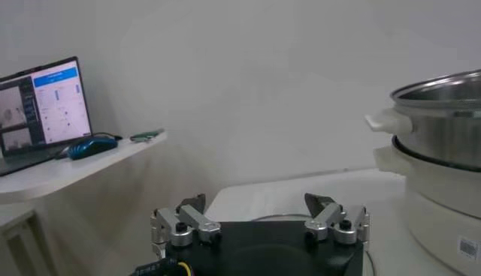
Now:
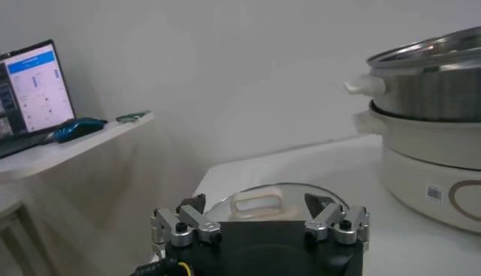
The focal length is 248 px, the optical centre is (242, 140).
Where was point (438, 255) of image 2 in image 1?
out of view
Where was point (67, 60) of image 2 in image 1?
[87, 76]
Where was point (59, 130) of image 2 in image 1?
[74, 146]
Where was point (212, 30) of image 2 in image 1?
[230, 53]
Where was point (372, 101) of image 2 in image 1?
[395, 137]
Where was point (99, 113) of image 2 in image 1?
[115, 128]
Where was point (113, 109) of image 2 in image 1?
[128, 125]
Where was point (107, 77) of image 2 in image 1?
[125, 94]
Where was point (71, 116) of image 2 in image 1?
[88, 131]
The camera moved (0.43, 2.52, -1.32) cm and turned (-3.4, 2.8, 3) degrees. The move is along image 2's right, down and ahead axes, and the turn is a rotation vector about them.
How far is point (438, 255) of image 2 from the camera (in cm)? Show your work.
Match in image 1: out of view, so can't triangulate
Depth by eye: about 28.1 cm
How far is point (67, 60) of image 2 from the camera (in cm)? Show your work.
Match in image 1: (87, 76)
Lens distortion: small
Without the rotation = (87, 76) rotated by (3.4, -2.8, -3) degrees = (63, 67)
Disparity in y = 67 - 60 = 7 px, too small to triangulate
Depth by eye: about 78.9 cm
